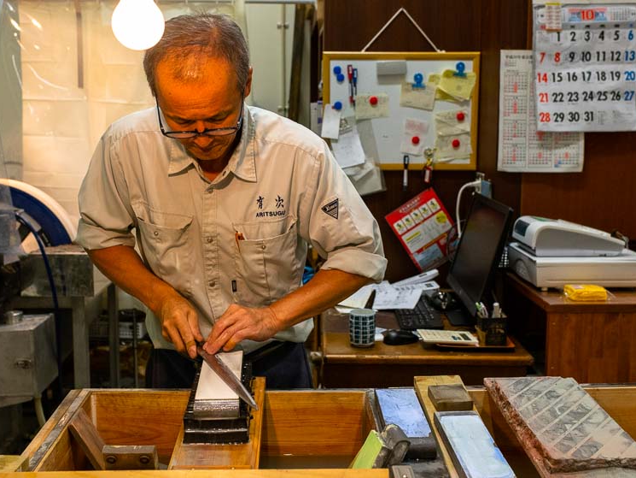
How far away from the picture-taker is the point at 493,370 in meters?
2.26

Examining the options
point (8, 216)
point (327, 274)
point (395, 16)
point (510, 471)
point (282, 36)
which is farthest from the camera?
point (282, 36)

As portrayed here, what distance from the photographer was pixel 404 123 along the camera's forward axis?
310cm

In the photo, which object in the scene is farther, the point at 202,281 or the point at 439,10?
the point at 439,10

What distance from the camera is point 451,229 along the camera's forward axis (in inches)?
122

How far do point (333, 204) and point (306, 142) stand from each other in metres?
0.16

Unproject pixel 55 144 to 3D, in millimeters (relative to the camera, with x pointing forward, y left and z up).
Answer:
(3269, 1220, 436)

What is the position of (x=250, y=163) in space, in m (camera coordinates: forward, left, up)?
(1.58, 0.15, 0.17)

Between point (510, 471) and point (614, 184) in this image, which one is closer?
point (510, 471)

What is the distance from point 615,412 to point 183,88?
103cm

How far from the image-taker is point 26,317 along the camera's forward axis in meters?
2.60

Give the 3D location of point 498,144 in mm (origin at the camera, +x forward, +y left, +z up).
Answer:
(3011, -771, 402)

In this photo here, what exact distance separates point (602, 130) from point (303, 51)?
7.26 feet

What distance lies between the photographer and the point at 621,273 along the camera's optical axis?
2.48m

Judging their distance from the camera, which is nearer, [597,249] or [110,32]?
[597,249]

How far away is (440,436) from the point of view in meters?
1.11

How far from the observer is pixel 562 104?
2.92 m

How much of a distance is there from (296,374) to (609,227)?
1855 mm

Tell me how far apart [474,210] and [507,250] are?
22cm

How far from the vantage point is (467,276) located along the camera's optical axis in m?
2.61

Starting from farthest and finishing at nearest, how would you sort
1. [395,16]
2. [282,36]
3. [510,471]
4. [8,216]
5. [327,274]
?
[282,36] > [395,16] > [8,216] > [327,274] > [510,471]

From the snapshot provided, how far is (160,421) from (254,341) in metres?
0.30

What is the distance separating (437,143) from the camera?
10.1ft
